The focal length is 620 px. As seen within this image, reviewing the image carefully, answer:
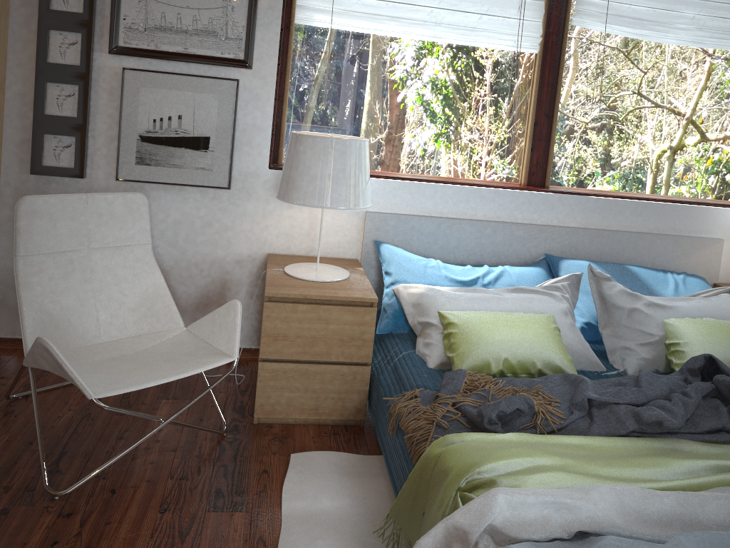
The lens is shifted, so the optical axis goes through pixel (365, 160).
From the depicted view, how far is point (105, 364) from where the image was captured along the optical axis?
2107 mm

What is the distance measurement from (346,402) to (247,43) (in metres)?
1.58

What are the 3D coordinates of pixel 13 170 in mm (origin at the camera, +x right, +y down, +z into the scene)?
(-1546, 40, 2739)

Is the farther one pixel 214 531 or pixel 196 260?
pixel 196 260

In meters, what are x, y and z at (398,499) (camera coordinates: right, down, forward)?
(0.09, 0.91, 1.67)

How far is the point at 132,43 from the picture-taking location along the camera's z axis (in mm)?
2735

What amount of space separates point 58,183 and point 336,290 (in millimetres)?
1369

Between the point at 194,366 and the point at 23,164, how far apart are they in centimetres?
133

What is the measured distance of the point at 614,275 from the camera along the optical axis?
9.66ft

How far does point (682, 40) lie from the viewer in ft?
10.6

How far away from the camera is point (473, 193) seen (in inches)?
120

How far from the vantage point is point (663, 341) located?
2.47 meters

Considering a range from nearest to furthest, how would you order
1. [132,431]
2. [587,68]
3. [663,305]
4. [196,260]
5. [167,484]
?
[167,484] → [132,431] → [663,305] → [196,260] → [587,68]

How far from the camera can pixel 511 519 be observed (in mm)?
1343

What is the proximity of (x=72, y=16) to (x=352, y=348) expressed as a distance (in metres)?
1.82

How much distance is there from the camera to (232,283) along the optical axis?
2.92 m

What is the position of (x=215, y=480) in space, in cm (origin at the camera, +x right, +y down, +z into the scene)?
(-48, 102, 198)

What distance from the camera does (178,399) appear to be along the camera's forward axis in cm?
249

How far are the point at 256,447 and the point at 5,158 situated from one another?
65.3 inches

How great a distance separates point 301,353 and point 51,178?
4.56 ft

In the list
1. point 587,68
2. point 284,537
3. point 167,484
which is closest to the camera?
point 284,537

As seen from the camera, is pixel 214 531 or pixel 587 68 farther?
pixel 587 68

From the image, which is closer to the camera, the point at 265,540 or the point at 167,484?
the point at 265,540
